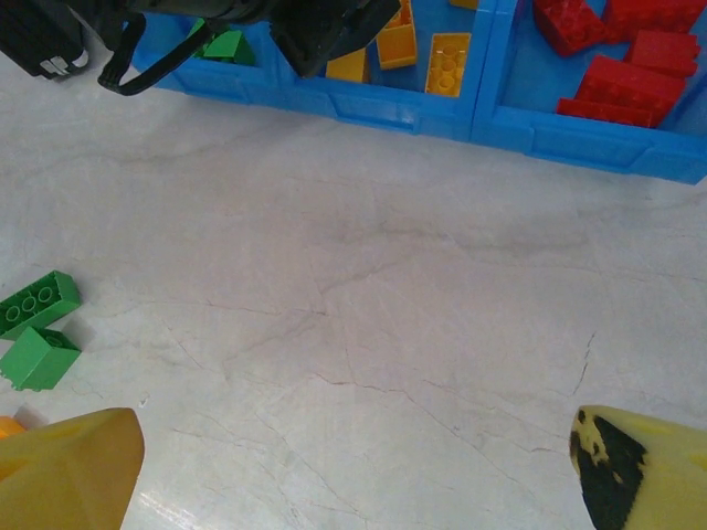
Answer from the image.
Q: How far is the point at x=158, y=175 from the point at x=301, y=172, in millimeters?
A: It's about 141 mm.
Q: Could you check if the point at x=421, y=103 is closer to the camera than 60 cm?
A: Yes
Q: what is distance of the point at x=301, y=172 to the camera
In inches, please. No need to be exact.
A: That's 15 in.
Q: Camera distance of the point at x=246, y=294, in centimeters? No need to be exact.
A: Depth: 35 cm.
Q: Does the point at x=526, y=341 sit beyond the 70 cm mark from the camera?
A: No
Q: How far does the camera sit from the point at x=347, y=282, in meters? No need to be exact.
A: Around 0.34 m.
